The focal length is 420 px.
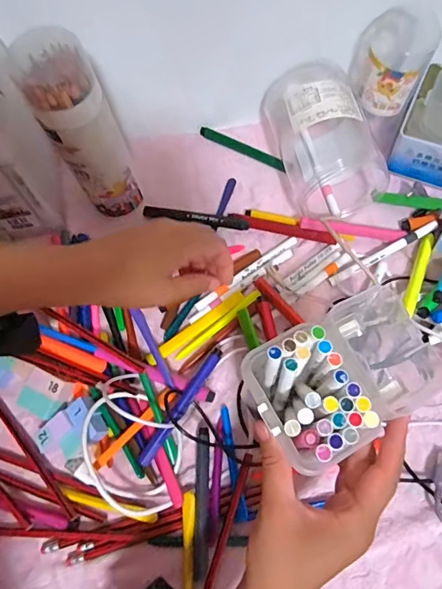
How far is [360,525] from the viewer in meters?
0.257

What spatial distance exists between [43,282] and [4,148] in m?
0.140

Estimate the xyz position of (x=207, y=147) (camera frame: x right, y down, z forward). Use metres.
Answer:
(-0.016, -0.185, 0.543)

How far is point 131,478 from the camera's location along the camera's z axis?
1.330 feet

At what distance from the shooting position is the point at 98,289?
1.099 ft

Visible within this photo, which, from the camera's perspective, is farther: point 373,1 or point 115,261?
point 373,1

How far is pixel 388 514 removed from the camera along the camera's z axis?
375 millimetres

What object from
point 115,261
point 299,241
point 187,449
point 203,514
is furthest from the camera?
point 299,241

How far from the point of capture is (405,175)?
0.491m

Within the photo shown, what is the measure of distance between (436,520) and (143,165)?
0.512m

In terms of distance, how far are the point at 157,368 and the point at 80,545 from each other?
0.562ft

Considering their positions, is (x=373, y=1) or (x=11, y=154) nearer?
(x=11, y=154)

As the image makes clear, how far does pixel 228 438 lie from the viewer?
40.0 centimetres

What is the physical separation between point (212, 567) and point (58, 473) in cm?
17.0

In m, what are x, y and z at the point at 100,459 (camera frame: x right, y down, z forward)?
(-0.111, 0.153, 0.394)

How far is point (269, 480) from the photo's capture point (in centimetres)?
28.0

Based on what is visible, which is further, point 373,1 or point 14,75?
point 373,1

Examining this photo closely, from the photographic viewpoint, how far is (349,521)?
260mm

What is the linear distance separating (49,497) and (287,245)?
350 mm

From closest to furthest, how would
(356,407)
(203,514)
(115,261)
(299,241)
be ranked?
(356,407) < (115,261) < (203,514) < (299,241)

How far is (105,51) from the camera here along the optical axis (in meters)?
0.495

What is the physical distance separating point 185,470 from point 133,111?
46.3 centimetres

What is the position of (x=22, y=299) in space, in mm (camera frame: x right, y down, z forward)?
(-148, 4, 325)
